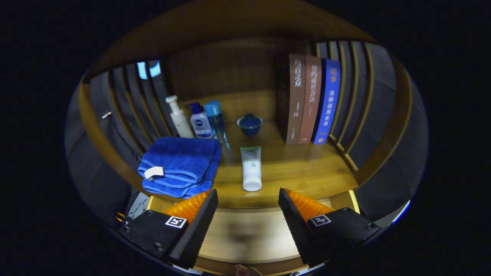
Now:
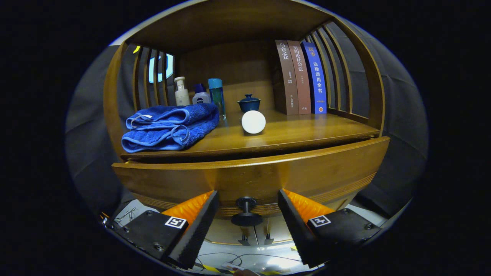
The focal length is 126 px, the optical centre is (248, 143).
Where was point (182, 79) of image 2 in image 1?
[175, 100]
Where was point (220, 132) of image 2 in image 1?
[224, 177]
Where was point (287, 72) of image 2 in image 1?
[296, 103]
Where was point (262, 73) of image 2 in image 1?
[266, 82]
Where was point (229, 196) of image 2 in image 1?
[236, 228]
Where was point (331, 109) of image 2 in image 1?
[331, 138]
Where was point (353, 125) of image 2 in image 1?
[340, 176]
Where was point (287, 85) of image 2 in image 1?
[292, 118]
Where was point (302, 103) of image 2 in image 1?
[303, 135]
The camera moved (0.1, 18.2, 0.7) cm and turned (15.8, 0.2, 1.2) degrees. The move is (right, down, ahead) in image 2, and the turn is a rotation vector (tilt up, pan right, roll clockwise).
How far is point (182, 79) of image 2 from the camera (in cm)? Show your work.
Match in image 1: (175, 100)
Lens distortion: too large to triangulate
Depth ~ 30.5 cm
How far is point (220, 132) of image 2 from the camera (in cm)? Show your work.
Match in image 1: (224, 177)
Lens distortion: too large to triangulate
Depth ~ 23.1 cm
